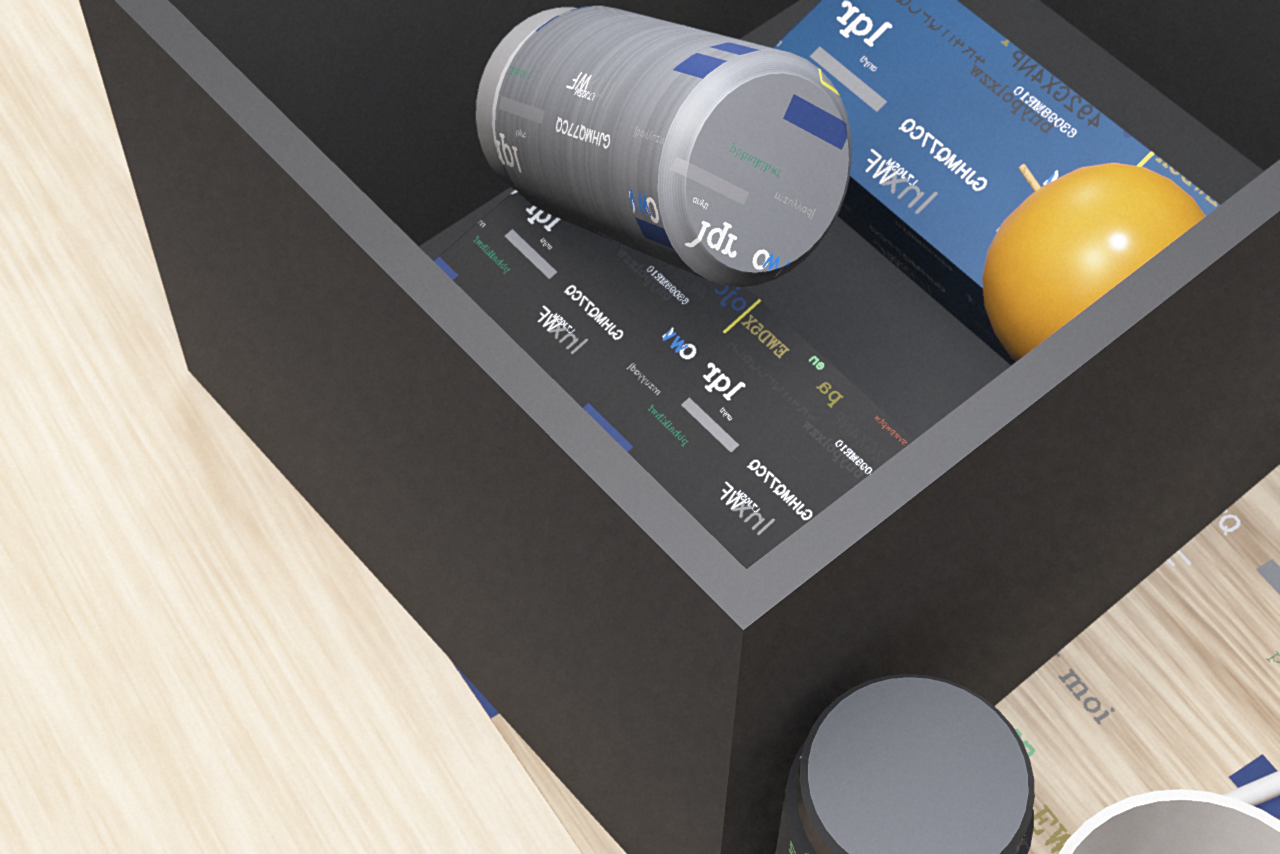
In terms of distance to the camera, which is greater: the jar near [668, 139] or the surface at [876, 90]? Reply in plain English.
Of the pair the jar near [668, 139] and the surface at [876, 90], the one farther out is the surface at [876, 90].
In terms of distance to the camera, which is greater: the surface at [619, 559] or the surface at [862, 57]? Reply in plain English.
Of the pair the surface at [619, 559] and the surface at [862, 57], the one farther out is the surface at [862, 57].
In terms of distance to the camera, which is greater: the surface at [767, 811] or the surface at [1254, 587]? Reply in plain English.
Of the pair the surface at [767, 811] and the surface at [1254, 587], the one farther out is the surface at [1254, 587].
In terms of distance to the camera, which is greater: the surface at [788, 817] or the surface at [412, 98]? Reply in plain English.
Of the pair the surface at [788, 817] and the surface at [412, 98], the one farther out is the surface at [412, 98].
